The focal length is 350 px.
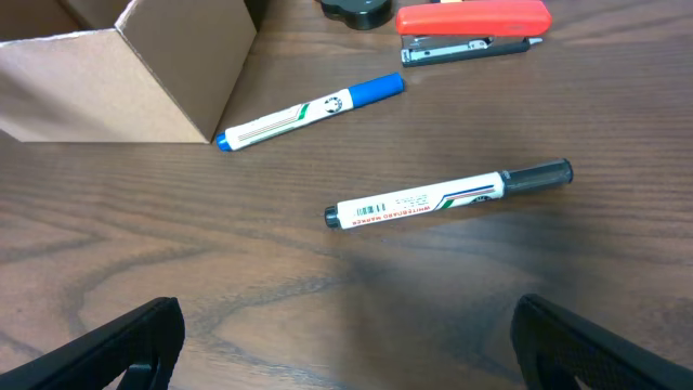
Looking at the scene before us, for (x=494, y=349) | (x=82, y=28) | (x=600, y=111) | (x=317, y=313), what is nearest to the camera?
(x=494, y=349)

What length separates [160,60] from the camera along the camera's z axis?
21.5 cm

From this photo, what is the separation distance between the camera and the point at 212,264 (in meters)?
0.216

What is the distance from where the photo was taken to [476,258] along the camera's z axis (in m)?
0.189

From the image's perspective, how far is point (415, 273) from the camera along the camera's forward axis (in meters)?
0.191

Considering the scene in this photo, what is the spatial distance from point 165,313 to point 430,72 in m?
0.241

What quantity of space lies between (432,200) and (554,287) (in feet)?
0.242

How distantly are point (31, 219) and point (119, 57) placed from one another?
6.19 inches

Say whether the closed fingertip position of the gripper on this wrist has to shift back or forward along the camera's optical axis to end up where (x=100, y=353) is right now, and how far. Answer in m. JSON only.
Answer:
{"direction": "back", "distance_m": 0.028}

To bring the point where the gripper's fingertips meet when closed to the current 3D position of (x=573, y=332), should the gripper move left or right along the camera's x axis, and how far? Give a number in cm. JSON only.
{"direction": "right", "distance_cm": 4.8}

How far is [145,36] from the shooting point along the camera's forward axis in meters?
0.202

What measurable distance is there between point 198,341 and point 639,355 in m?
0.193

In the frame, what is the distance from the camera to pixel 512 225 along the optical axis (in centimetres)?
19.4

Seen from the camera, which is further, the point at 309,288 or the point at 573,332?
the point at 309,288

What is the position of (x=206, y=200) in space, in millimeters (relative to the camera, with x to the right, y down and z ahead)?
(-94, 5, 241)

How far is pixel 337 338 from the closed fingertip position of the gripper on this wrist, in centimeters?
9.5

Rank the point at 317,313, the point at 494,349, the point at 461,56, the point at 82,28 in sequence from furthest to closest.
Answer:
the point at 82,28 → the point at 461,56 → the point at 317,313 → the point at 494,349

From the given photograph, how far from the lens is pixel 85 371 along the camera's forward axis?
0.207 feet

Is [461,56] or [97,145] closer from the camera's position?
[461,56]

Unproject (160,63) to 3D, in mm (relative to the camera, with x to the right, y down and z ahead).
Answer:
(-112, -80, 215)

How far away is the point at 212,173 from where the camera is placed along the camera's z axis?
25.2 cm

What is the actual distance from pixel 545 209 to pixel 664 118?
9.9cm

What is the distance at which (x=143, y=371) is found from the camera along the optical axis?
8.4cm

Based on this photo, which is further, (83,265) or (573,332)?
(83,265)

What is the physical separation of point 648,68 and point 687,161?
2.95 inches

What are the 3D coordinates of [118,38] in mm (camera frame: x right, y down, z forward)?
(-120, -83, 186)

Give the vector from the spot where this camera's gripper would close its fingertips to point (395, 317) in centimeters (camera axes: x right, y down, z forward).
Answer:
(2.7, 2.9, 8.6)
